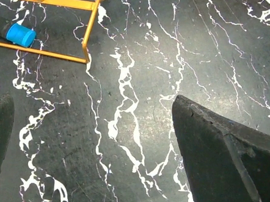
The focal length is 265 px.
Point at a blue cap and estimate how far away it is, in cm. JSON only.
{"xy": [21, 34], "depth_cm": 35.7}
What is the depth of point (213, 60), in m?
0.33
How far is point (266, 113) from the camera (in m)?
0.29
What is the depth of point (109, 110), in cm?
31.8
